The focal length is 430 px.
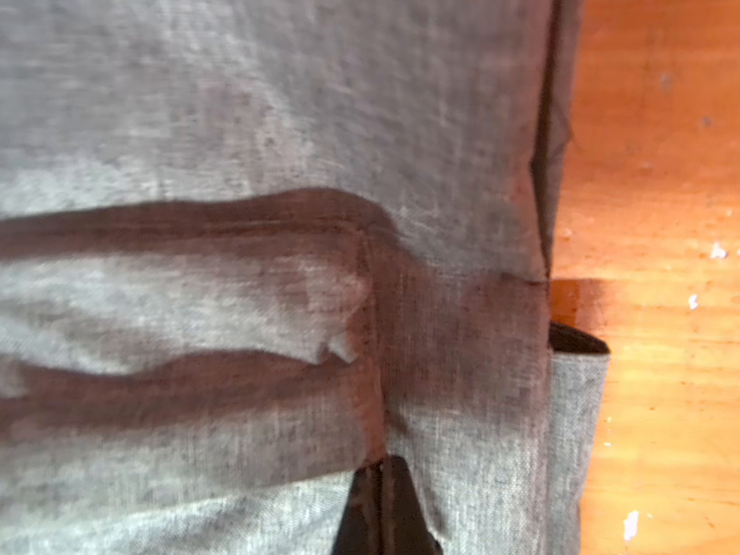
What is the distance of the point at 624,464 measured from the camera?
0.146m

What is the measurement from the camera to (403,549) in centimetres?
7.1

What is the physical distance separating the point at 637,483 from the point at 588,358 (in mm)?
59

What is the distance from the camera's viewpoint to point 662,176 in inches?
4.18

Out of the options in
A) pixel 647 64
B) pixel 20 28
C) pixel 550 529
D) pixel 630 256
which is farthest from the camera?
pixel 550 529

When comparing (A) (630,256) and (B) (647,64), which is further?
(A) (630,256)

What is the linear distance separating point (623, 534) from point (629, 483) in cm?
2.3

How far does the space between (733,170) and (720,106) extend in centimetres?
1.6

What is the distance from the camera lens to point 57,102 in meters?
0.080

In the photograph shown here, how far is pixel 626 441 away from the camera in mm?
142

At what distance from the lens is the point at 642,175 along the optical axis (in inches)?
4.20

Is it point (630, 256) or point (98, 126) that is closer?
point (98, 126)

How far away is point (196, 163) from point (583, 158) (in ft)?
0.302

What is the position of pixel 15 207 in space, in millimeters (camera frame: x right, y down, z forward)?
(-72, -14, 90)

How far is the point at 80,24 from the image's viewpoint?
7.4 cm

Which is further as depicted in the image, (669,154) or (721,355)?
(721,355)

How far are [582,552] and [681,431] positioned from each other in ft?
0.193

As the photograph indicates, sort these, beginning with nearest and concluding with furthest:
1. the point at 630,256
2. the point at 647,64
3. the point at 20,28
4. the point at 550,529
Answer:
the point at 20,28
the point at 647,64
the point at 630,256
the point at 550,529

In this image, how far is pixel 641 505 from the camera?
15.3 cm

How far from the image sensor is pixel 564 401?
12.7 cm

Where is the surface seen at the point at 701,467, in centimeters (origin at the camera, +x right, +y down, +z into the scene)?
(10.7, 5.7, 14.2)

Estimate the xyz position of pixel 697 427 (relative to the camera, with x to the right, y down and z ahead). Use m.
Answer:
(0.102, 0.043, 0.136)
